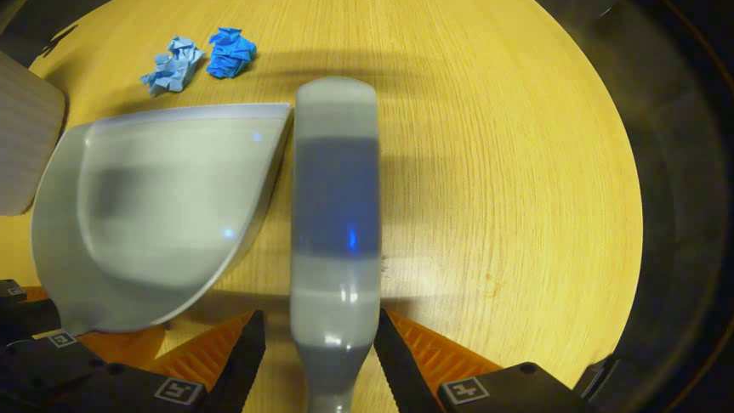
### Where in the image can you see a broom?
335,243

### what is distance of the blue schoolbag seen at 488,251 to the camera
I'd need a view that shows the blue schoolbag, and this one doesn't.

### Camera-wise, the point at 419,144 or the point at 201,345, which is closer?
The point at 201,345.

